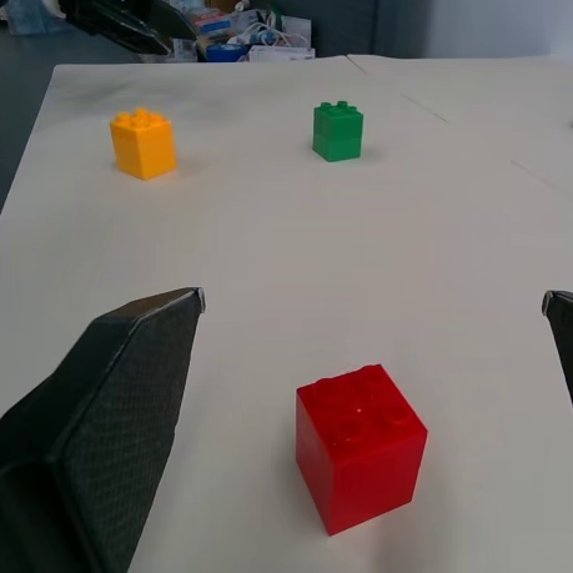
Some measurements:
[request] If the arm carries something sideways from the red cube at 360,436 to the orange-yellow cube at 141,132, which direction does it move across the picture, left or right?
A) left B) right
[reply] A
[request] Which side of the red cube at 360,436, right or left, should a spoon go if it must sit between the red cube at 360,436 and the orange-yellow cube at 141,132 in the picture?
A) right B) left
[reply] B
[request] In 'the red cube at 360,436 is ___ the camera than the green brick at 338,129', which phrase, closer to or farther from, would make the sentence wrong?
A) farther from B) closer to
[reply] A
[request] Discarding the one that sits higher in the picture, which of the red cube at 360,436 or the orange-yellow cube at 141,132 is kept?
A) the red cube B) the orange-yellow cube
[reply] A
[request] If the green brick at 338,129 were moved to exactly where the red cube at 360,436 is, would it look smaller in the photo?
A) no B) yes
[reply] A
